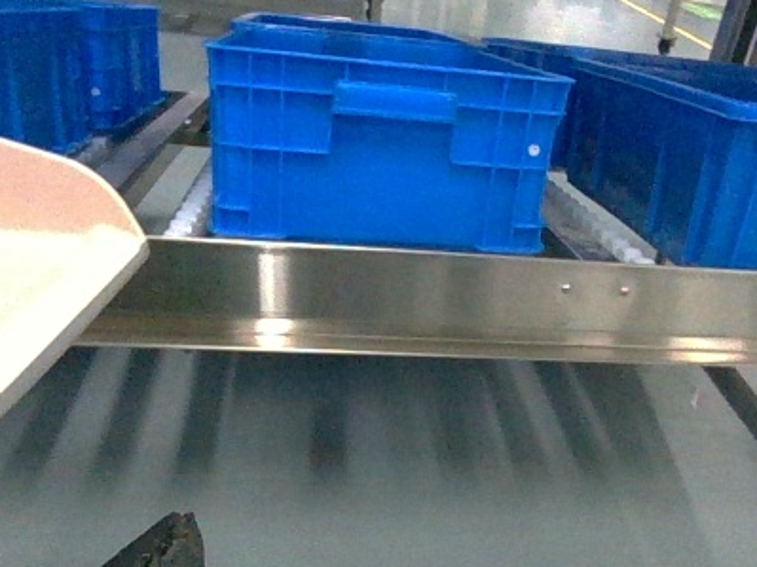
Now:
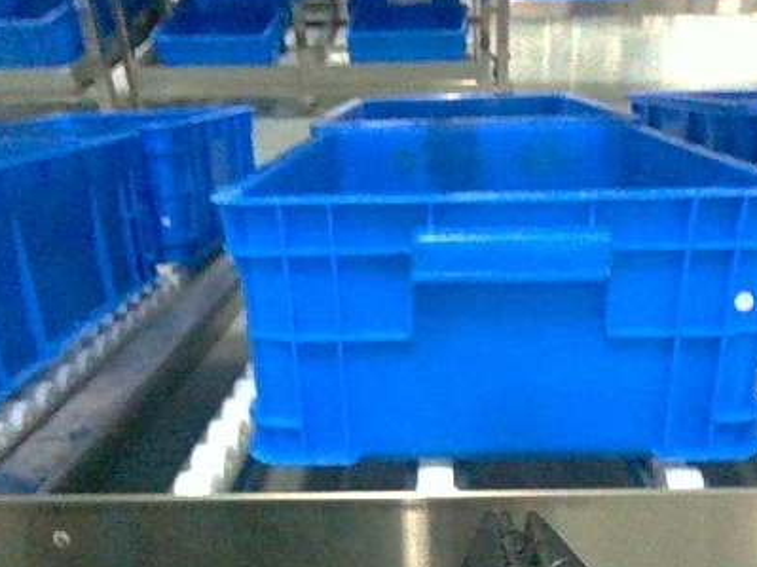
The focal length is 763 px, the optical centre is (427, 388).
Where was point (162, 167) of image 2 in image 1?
[95, 43]
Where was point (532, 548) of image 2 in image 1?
on the gripper
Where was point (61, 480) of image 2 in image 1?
hidden
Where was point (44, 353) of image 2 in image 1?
hidden
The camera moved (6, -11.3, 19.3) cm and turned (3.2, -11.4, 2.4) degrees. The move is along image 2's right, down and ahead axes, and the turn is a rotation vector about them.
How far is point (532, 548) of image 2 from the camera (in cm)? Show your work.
Match in image 1: it moves with the camera, so can't triangulate
Depth by eye ≈ 9.0 cm
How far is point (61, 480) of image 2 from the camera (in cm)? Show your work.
Match in image 1: hidden, so can't triangulate
Depth by eye ≈ 45.4 cm
